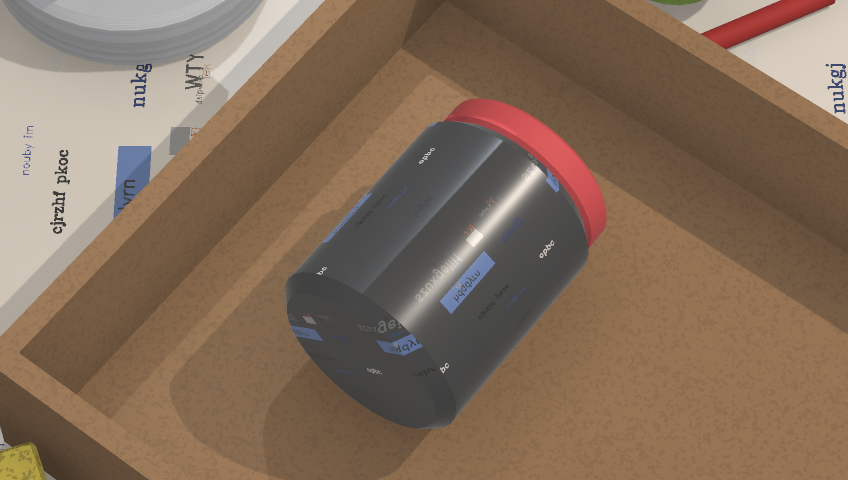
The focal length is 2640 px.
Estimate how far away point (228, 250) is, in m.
1.14
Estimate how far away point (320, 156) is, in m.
1.17
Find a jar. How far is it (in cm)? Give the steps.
Location: (446, 263)
Edge pixels: (338, 386), (559, 137)
Size in pixels = √((559 − 338)² + (386 − 137)²) = 333 px
Real size ≈ 13.8 cm
Depth = focal length × real size ÷ size in pixels = 2640 × 13.8 ÷ 333 = 109.4 cm
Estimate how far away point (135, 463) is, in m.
1.01
